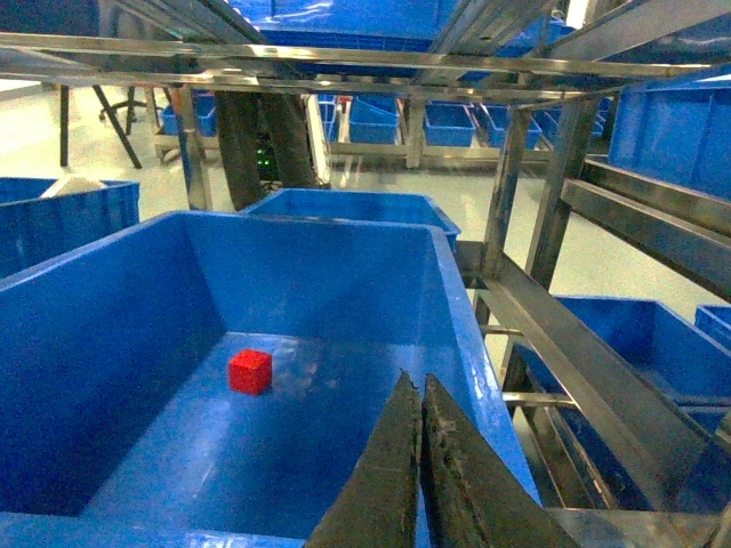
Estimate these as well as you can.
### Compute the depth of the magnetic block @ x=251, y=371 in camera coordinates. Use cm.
50

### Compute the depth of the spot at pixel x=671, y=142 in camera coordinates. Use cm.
81

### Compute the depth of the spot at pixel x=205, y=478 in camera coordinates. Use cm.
40

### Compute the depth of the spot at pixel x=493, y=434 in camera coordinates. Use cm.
21

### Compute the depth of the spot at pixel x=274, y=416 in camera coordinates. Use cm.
48

